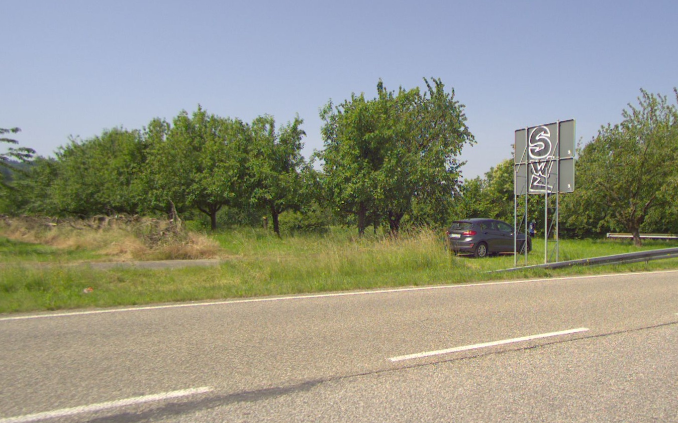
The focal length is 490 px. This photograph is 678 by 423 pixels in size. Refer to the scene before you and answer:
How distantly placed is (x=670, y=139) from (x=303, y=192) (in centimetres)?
2057

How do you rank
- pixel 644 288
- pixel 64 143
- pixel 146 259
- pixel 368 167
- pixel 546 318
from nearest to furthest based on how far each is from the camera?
pixel 546 318, pixel 644 288, pixel 146 259, pixel 368 167, pixel 64 143

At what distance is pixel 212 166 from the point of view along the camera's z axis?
27687 millimetres

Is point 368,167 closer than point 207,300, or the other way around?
point 207,300

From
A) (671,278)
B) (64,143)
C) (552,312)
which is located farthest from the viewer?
(64,143)

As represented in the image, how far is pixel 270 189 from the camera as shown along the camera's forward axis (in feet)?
76.6

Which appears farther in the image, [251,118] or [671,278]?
[251,118]

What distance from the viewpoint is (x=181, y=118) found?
30.5 meters

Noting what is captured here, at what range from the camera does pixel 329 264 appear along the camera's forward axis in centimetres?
1203

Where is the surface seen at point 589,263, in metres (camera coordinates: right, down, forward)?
(7.06, 1.42, 13.35)

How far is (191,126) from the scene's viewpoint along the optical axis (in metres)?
30.7

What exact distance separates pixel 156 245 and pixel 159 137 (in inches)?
700

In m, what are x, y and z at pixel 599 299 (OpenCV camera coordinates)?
(4.58, 1.49, 8.31)

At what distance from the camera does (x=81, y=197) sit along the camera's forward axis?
35649 millimetres

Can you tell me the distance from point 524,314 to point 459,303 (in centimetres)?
113

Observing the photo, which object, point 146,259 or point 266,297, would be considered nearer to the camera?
point 266,297

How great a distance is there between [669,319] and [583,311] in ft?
3.77

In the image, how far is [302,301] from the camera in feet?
27.0

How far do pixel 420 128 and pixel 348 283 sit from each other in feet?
61.3

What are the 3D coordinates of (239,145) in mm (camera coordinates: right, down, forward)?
(-4798, -3079, 24712)

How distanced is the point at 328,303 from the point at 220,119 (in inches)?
983

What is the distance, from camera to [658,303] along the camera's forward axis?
7.88 m

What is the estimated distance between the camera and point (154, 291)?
835 cm
